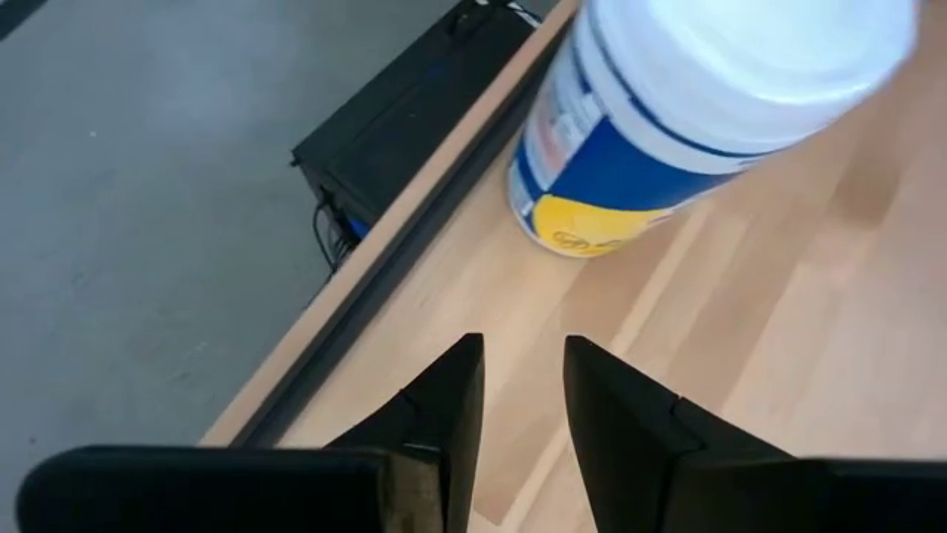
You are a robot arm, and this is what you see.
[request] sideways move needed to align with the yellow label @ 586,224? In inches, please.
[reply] Probably 2.1 inches to the right.
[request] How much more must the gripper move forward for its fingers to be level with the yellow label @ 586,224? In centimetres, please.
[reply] Estimated 17.5 centimetres.
